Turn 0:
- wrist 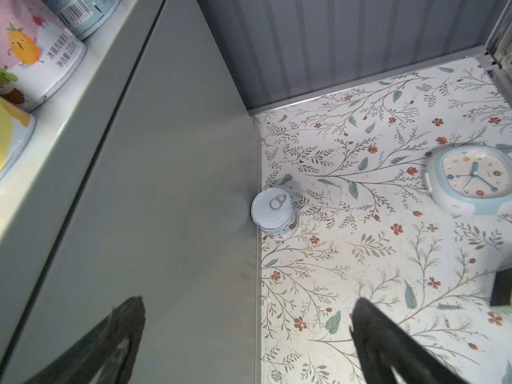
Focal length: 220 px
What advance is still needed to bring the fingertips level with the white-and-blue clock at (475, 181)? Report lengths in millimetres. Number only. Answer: 216
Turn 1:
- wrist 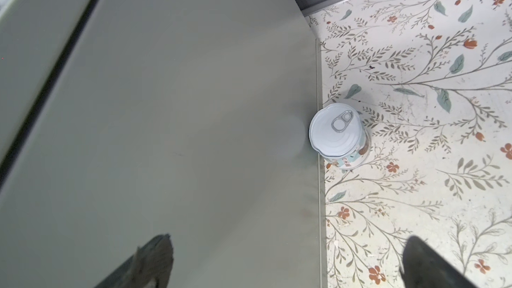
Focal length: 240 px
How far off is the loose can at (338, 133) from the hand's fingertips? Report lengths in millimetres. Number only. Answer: 239
